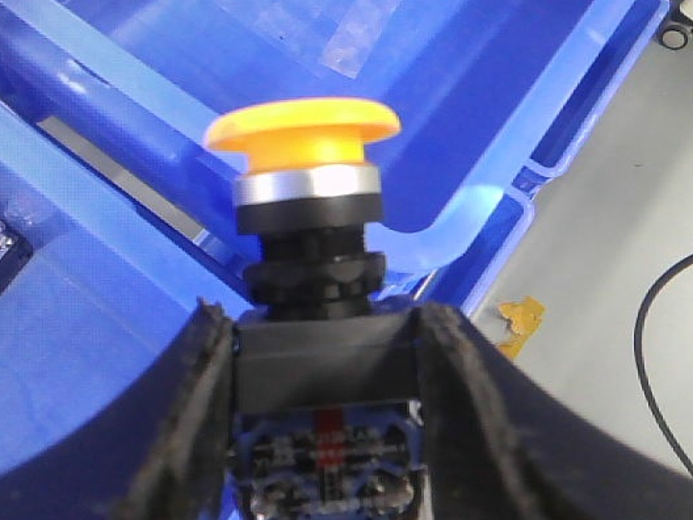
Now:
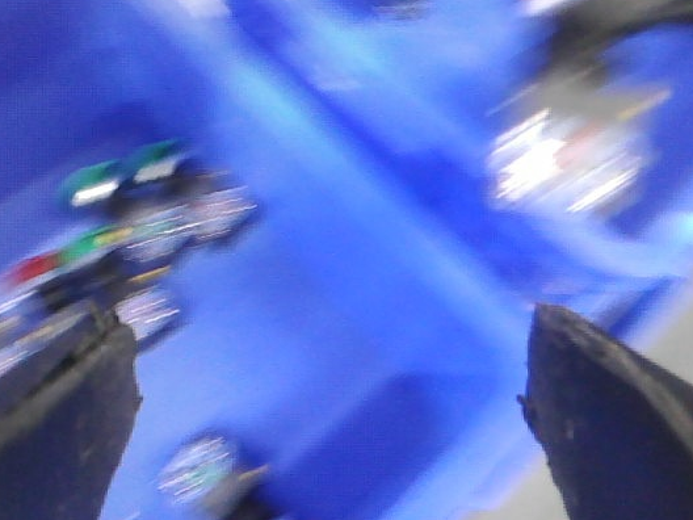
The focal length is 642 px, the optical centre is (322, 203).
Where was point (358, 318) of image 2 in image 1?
[158, 349]
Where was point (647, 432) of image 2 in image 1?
on the gripper
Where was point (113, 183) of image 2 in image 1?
out of view
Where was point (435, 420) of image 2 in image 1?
hidden
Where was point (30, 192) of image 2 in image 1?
out of view
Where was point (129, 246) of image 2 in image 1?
out of view
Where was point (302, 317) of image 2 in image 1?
[93, 359]
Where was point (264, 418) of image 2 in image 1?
hidden
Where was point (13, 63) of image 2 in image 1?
out of view
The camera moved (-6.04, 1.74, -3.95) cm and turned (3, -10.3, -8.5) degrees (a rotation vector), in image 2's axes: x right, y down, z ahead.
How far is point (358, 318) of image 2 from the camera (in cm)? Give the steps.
Same point in image 1: (158, 349)
Lens distortion: small
Corrected for the turn = (158, 349) rotated by (-3, 10.3, 8.5) degrees = (254, 362)
Disparity in x = 254 - 358 = -104 px
Pixels from centre = 254 - 322 = -68 px
Depth = (focal length * move right - pixels from centre * move ahead) / disparity = (642 * (-6.04) - (-68) * (-3.95)) / (-104) = (-3877.68 - 268.6) / (-104) = -4146.28 / (-104) = 39.9 cm
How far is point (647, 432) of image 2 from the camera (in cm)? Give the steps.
Same point in image 1: it moves with the camera, so can't triangulate
Depth by eye: about 7.5 cm
